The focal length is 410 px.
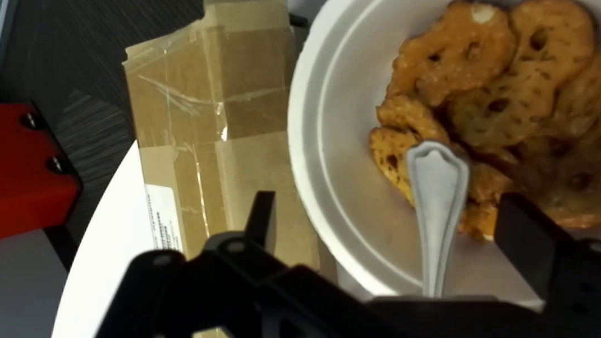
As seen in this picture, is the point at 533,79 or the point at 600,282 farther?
the point at 533,79

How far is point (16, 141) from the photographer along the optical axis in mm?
2158

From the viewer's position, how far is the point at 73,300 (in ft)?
1.719

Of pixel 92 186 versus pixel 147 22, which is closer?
pixel 147 22

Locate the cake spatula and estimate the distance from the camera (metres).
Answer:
(439, 197), 0.133 metres

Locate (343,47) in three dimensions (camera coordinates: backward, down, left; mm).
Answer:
(-183, -55, -19)

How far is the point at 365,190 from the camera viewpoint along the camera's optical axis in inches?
8.00

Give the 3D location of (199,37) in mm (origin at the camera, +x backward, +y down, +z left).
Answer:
(-194, -62, 48)

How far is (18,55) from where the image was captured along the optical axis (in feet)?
7.637

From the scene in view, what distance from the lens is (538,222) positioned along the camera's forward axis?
0.431 feet

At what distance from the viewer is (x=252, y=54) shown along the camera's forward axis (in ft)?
0.638

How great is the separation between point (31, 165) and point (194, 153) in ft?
7.542

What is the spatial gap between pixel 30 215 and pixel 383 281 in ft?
7.888

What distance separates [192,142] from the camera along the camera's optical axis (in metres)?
0.220

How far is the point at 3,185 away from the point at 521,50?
235.8 centimetres

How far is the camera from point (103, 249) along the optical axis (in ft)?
1.513

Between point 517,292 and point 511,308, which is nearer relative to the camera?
point 511,308

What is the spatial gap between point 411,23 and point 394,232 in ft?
0.316
